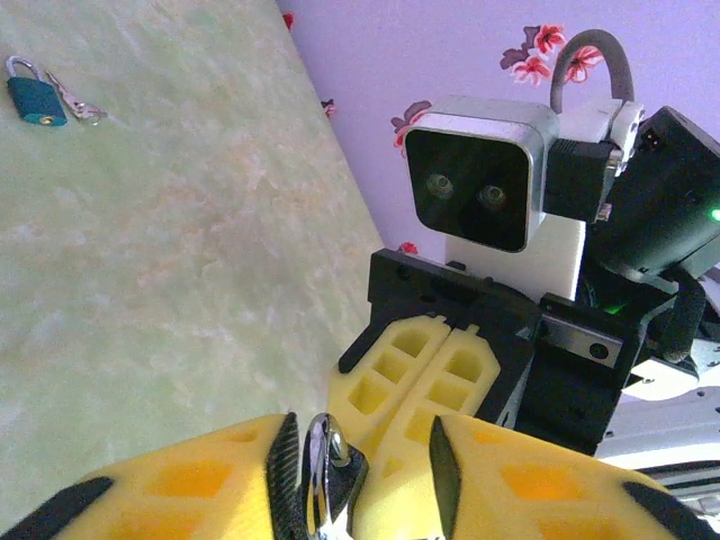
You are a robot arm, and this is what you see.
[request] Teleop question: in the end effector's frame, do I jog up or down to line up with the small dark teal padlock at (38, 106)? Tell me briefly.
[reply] You'd move up.
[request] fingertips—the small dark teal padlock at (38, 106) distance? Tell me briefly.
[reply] My estimate: 11.2 in.
